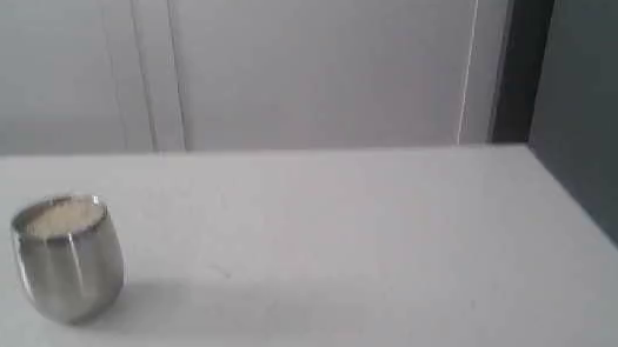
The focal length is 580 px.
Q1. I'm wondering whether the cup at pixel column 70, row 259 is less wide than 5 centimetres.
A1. nope

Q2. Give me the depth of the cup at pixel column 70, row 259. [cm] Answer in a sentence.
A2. From the viewpoint of this photo, the cup at pixel column 70, row 259 is 40.9 centimetres away.

